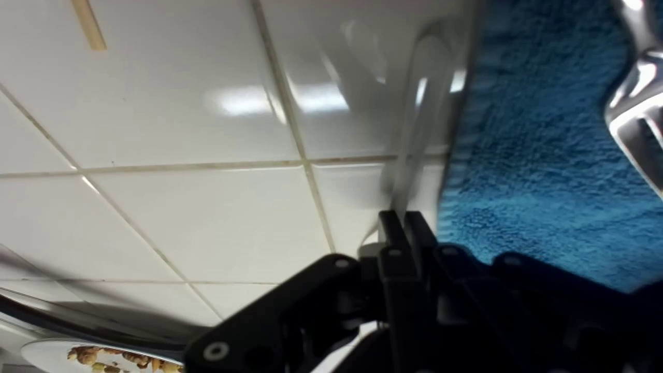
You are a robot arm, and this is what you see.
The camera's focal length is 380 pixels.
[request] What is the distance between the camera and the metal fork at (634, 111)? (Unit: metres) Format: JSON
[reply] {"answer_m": 0.118}
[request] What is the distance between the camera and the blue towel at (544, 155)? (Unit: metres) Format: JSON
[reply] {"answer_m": 0.137}
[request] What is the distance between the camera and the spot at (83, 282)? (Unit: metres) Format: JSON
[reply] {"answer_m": 0.284}
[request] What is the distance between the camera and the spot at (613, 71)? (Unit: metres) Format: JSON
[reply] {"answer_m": 0.110}
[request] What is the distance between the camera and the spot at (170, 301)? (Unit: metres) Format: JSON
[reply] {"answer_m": 0.296}
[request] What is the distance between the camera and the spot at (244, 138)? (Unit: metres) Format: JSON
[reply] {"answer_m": 0.152}
